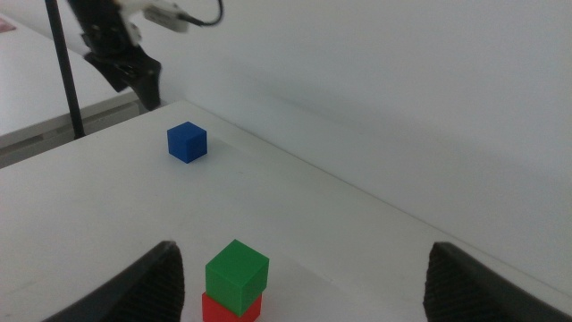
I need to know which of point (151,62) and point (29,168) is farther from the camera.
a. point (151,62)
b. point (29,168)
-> b
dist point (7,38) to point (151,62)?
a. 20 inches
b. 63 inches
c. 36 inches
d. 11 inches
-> c
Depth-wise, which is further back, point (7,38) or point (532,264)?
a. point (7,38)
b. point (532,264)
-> a
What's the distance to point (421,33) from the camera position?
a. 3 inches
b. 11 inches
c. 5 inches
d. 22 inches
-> d
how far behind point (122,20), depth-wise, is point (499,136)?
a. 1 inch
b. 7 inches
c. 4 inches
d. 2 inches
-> c
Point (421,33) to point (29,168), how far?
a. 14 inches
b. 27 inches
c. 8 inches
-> b
